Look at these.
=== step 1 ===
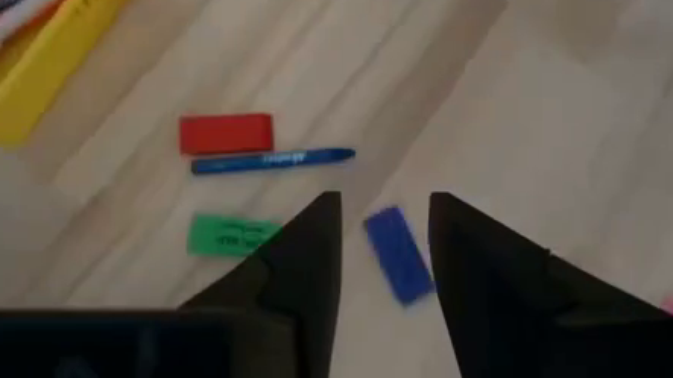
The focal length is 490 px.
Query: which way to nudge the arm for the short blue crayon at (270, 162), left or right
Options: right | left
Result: left
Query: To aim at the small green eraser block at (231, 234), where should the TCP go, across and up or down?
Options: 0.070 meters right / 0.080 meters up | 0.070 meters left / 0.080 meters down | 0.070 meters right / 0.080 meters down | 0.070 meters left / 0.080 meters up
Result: 0.070 meters left / 0.080 meters down
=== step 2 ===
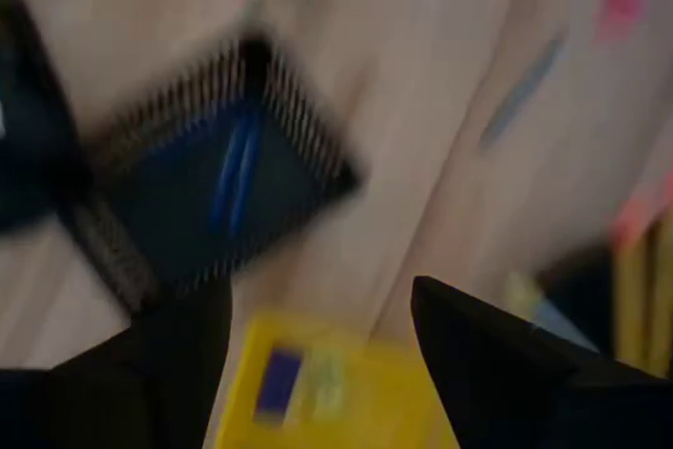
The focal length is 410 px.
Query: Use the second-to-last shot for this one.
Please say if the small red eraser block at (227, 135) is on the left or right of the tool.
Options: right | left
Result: left
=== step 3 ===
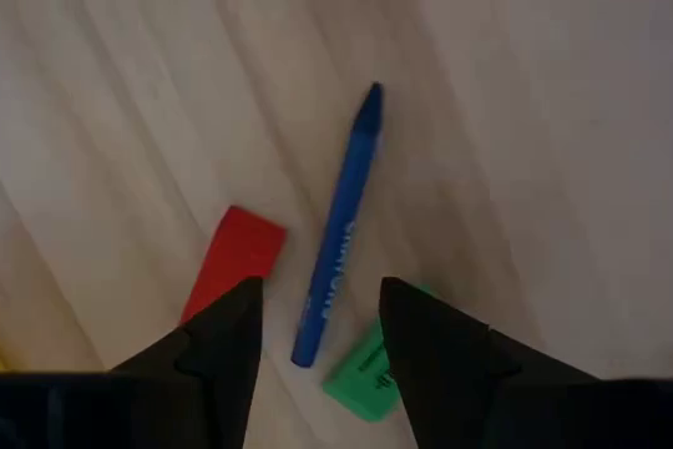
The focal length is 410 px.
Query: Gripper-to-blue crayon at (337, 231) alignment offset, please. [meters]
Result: 0.003 meters right / 0.013 meters up
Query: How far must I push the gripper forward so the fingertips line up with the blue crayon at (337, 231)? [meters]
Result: 0.017 meters
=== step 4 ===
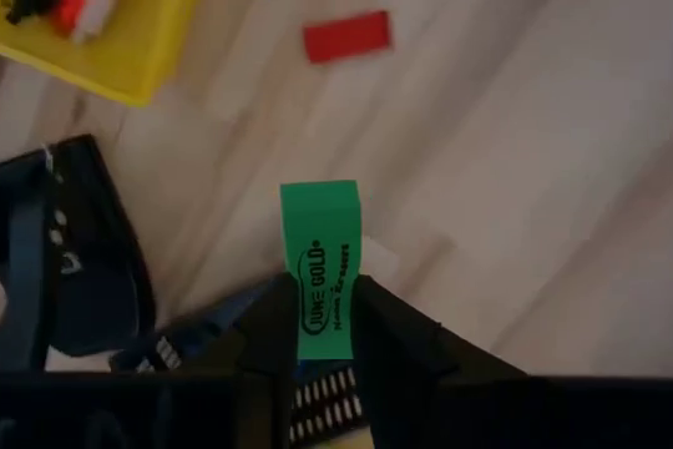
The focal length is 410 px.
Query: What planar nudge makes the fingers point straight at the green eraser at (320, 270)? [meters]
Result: 0.003 meters left / 0.012 meters up
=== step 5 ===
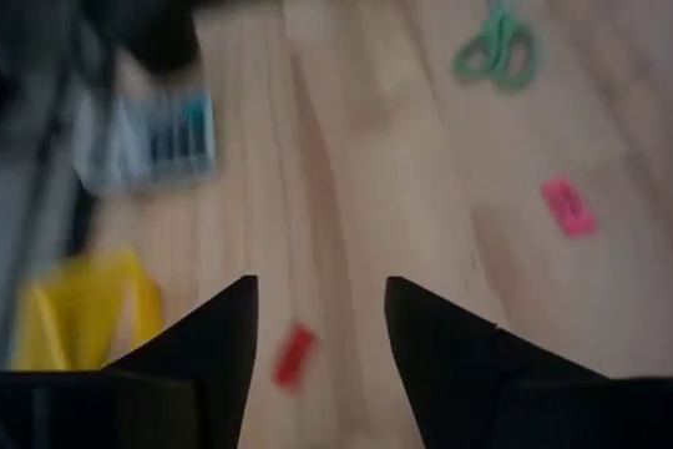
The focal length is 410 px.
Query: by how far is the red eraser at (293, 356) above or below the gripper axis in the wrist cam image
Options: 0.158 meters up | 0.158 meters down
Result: 0.158 meters down
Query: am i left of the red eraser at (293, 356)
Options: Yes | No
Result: No
